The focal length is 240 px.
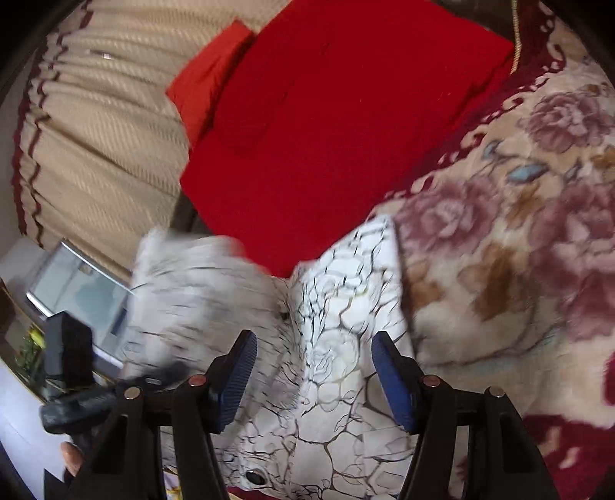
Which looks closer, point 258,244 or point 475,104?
point 475,104

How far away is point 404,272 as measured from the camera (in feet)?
0.679

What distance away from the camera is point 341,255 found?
250 millimetres

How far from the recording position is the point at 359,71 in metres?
0.332

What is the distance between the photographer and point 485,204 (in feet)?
0.570

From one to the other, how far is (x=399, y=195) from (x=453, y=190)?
0.096 m

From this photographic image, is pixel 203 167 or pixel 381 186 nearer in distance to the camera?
pixel 381 186

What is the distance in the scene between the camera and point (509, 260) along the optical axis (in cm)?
13.0

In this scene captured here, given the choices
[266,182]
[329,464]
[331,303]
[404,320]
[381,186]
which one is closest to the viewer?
[329,464]

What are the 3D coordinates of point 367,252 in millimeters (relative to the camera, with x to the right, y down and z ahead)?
(54, -17, 221)

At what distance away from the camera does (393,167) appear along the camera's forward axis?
0.370m

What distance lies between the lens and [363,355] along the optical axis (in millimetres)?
161

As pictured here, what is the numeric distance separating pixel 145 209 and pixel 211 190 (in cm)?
56.0

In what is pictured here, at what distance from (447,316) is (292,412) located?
0.154 metres

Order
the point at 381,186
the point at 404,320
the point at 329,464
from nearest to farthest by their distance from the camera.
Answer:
the point at 329,464 < the point at 404,320 < the point at 381,186

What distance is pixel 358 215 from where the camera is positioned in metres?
0.435

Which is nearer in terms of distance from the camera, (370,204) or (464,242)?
(464,242)

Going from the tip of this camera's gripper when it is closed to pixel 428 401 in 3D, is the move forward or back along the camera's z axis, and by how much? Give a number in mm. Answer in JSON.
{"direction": "back", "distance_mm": 65}

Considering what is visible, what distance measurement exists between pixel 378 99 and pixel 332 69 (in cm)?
12.8

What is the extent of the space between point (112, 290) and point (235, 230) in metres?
1.063

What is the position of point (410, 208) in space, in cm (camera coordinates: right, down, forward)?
(12.5, -7.8, 27.0)

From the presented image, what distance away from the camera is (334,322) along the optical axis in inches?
7.97

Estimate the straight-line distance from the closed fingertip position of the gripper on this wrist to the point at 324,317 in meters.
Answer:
0.090

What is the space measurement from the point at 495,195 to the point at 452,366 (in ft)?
0.540

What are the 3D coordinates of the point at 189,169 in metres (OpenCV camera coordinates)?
(-0.396, -0.329, 0.643)

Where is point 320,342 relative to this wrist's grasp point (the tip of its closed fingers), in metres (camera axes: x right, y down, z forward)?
(0.007, 0.028, 0.076)

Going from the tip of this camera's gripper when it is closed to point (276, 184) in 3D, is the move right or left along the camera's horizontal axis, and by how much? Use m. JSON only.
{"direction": "left", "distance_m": 0.081}
